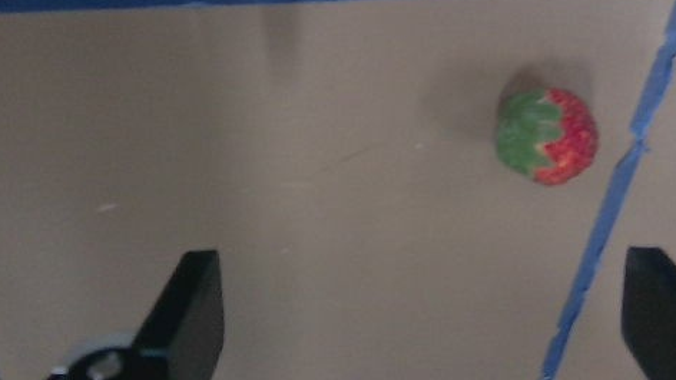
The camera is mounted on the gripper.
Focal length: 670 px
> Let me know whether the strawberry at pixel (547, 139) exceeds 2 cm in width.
Yes
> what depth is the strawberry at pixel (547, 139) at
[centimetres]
20.7
